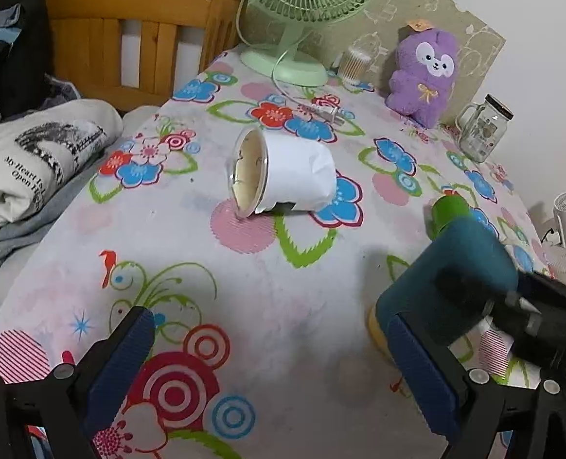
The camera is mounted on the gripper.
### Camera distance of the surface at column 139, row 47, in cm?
About 57.3 cm from the camera.

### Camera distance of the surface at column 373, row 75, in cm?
About 59.3 cm from the camera.

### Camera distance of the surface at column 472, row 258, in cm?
About 14.3 cm from the camera.

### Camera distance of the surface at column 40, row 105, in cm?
About 55.4 cm from the camera.

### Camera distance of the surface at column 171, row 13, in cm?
About 49.4 cm from the camera.

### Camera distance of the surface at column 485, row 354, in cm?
About 23.5 cm from the camera.

